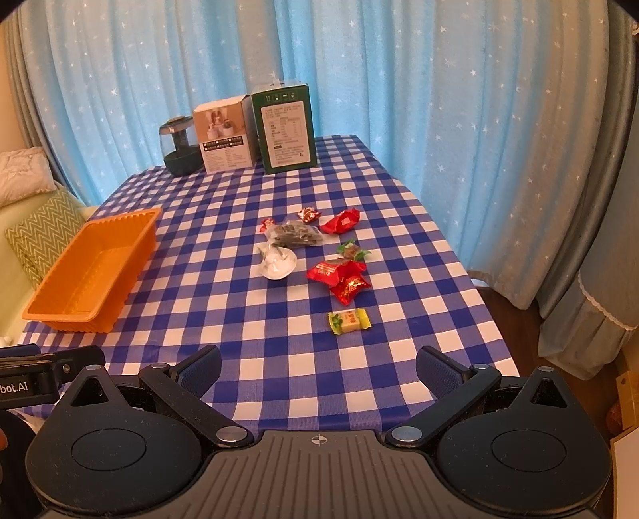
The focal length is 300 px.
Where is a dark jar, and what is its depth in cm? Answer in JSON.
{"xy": [180, 148], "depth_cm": 74.5}
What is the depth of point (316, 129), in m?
0.90
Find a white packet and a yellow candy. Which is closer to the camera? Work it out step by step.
White packet: at (278, 264), depth ≈ 39.7 cm
Yellow candy: at (348, 321), depth ≈ 33.8 cm
Comparison: 33.8 < 39.7
Closer: yellow candy
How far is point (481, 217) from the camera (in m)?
1.04
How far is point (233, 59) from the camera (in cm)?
81.1
